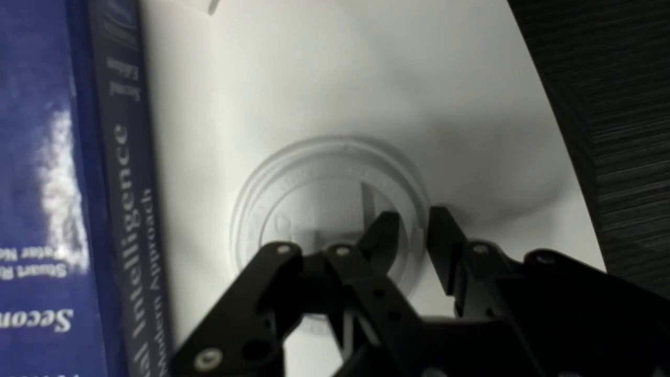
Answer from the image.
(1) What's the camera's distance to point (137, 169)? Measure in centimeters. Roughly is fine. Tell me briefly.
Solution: Point (137, 169) sits 14 cm from the camera.
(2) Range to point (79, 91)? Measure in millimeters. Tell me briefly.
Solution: The z-distance from the camera to point (79, 91) is 116 mm.
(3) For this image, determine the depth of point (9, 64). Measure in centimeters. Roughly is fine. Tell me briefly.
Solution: The z-distance from the camera to point (9, 64) is 11 cm.
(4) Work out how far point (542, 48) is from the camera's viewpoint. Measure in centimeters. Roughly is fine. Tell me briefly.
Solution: Point (542, 48) lies at roughly 91 cm from the camera.
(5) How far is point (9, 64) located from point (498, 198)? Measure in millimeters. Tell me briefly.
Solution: Taking depth into account, point (9, 64) and point (498, 198) are 185 mm apart.
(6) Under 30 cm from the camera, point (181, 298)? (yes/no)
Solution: yes
